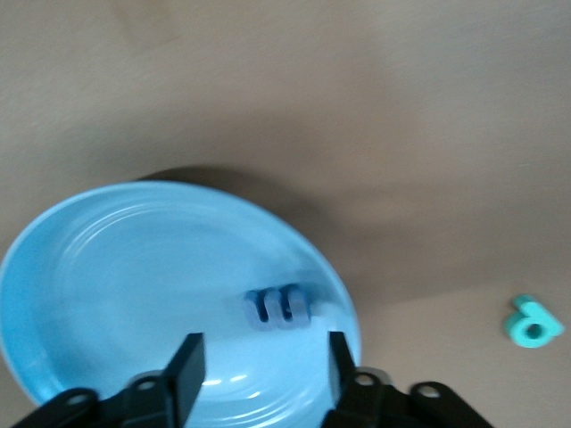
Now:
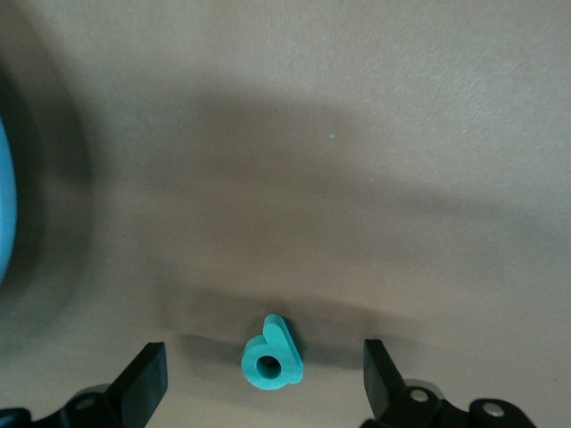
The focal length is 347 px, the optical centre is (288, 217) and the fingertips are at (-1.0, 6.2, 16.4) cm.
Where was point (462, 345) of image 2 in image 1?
out of view
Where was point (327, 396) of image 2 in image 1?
out of view
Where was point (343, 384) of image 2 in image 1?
out of view
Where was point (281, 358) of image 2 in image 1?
[544, 324]
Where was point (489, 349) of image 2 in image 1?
out of view
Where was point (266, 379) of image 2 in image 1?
[531, 339]
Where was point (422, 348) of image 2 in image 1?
out of view
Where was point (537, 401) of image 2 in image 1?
out of view
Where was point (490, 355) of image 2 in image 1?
out of view
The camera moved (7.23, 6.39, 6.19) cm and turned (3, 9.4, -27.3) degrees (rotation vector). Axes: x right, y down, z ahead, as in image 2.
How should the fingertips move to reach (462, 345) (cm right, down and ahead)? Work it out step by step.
In image 1: out of view, so can't triangulate
Depth by eye ≈ 14.6 cm
Right of the camera = (x - centre x) × depth / focal length = (462 - 288) × 14.6 / 347 = 7.3 cm
Down from the camera = (y - centre y) × depth / focal length = (345 - 217) × 14.6 / 347 = 5.4 cm
Offset = (right, down, depth) - fingertips = (7.3, 5.4, 14.6) - (-1.0, 6.2, 16.4) = (8.3, -0.8, -1.8) cm
Between the fingers? no
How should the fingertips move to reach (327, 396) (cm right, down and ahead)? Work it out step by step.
In image 1: out of view, so can't triangulate
Depth by eye ≈ 15.7 cm
Right of the camera = (x - centre x) × depth / focal length = (327 - 288) × 15.7 / 347 = 1.8 cm
Down from the camera = (y - centre y) × depth / focal length = (396 - 217) × 15.7 / 347 = 8.1 cm
Offset = (right, down, depth) - fingertips = (1.8, 8.1, 15.7) - (-1.0, 6.2, 16.4) = (2.8, 1.9, -0.7) cm
Between the fingers? no
